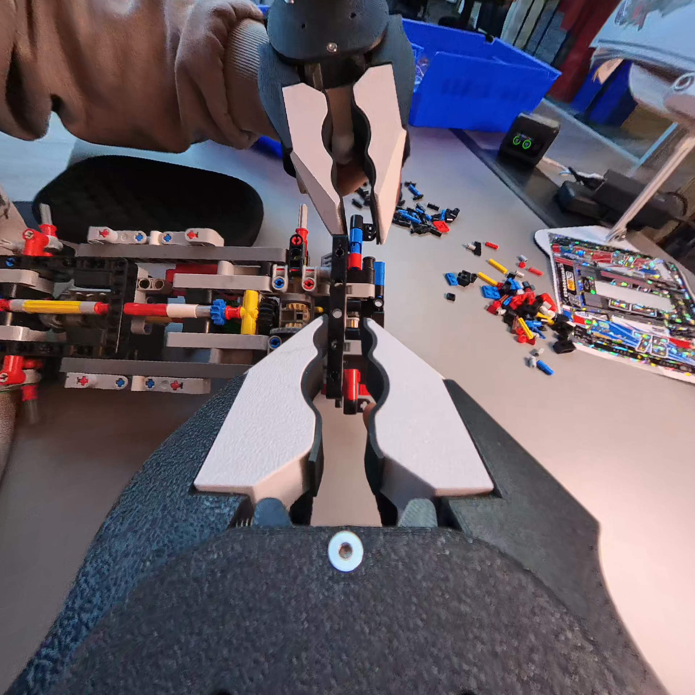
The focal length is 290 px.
camera-to-spot at 43,480 distance (inches) = 6.1
nearer the camera, the spot at 644,231 or the spot at 632,126 = spot at 644,231
nearer of the spot at 317,164 and the spot at 555,500 = spot at 555,500
the spot at 292,308 camera distance (inches) = 6.2
the spot at 12,518 camera range (inches) = 5.7
